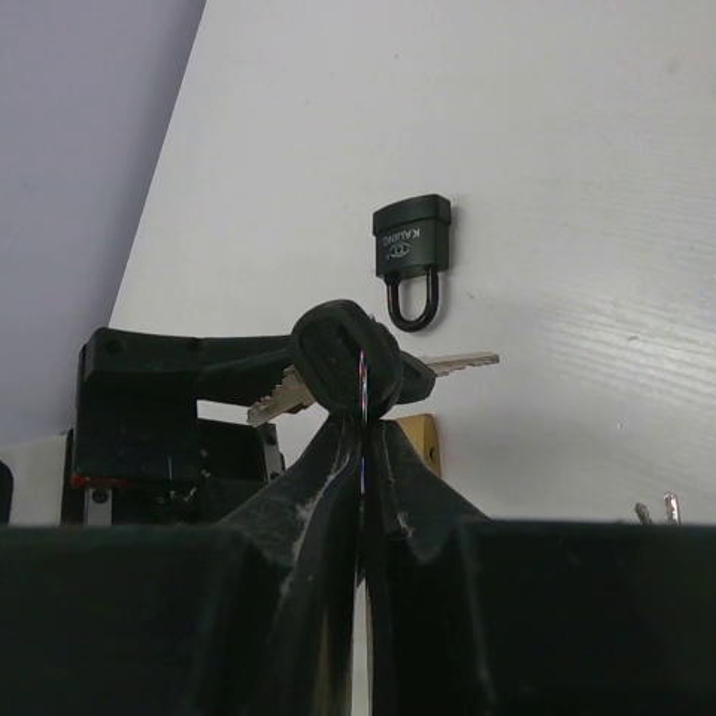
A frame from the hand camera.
Input: If someone pokes the right side of the key located at [293, 396] from the camera's perspective, does it slide closer or farther with respect to the black padlock?
(1) farther
(2) closer
Output: 1
Input: Which of the key located at [293, 396] or the black padlock leaves more empty space between itself and the top of the image?
(1) the black padlock
(2) the key
Output: 2
Input: Suppose the image is rotated so its left edge becomes the top edge. Would the black padlock be below or above the key located at [293, 396]?
(1) below
(2) above
Output: 1
